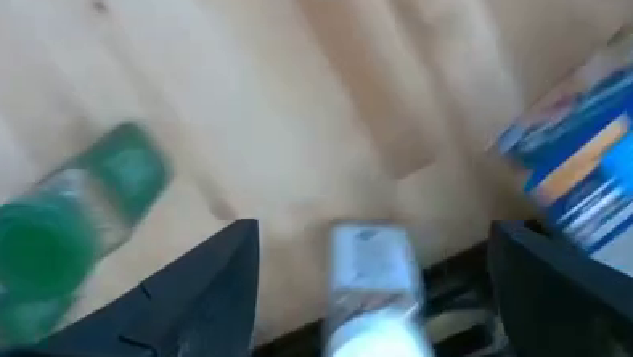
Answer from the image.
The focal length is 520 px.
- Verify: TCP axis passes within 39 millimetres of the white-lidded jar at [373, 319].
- Nope.
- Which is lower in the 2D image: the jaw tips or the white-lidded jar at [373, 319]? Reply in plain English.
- The white-lidded jar at [373, 319] is lower in the 2D image.
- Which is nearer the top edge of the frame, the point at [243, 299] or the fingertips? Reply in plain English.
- The fingertips are nearer the top of the frame than the point at [243, 299].
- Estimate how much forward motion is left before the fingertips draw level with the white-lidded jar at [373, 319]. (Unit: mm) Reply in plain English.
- 88 millimetres along the approach axis.
